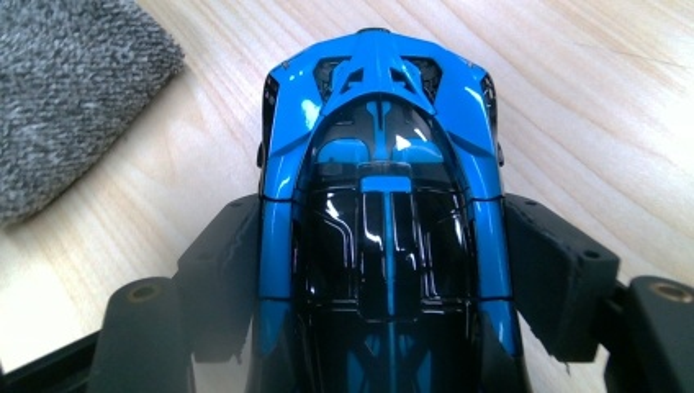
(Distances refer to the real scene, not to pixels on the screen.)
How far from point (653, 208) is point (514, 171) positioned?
0.047 m

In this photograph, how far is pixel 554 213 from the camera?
0.079 metres

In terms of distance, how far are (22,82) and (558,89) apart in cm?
19.6

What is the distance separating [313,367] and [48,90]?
0.429 ft

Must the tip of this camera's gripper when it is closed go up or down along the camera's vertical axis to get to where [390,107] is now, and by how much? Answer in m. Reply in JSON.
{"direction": "up", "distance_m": 0.031}

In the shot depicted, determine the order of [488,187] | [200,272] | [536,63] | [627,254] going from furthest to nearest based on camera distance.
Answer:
[536,63] → [627,254] → [488,187] → [200,272]

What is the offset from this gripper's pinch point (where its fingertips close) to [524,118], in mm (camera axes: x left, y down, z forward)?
(-58, -38, 20)

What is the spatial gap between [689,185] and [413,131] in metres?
0.108

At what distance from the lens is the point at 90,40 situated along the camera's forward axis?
0.403 feet

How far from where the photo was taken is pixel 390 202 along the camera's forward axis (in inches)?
3.12

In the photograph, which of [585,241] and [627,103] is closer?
[585,241]

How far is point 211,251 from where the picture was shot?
0.065 m

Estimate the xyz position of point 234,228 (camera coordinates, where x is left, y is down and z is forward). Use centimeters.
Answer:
(2.3, 0.6, 7.4)

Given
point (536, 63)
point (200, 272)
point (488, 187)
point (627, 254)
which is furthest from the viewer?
point (536, 63)

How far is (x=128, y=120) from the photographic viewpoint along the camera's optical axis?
0.438ft

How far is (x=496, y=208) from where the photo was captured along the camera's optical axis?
0.081 meters

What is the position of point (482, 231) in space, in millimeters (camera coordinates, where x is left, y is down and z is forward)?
(-31, 8, 80)

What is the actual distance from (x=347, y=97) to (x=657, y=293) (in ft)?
0.237

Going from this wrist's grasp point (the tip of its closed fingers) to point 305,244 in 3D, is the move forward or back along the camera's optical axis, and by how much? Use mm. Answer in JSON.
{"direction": "back", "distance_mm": 30}

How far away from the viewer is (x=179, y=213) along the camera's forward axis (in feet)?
0.413

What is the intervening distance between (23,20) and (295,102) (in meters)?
0.117

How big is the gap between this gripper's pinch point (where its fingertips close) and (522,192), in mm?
55

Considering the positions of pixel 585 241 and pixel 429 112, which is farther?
pixel 429 112

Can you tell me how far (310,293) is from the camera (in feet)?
0.264

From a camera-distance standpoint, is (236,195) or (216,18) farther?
(216,18)

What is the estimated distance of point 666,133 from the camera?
12.8 centimetres

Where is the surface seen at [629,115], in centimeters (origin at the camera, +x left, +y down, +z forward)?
(-10.5, -3.0, 13.0)
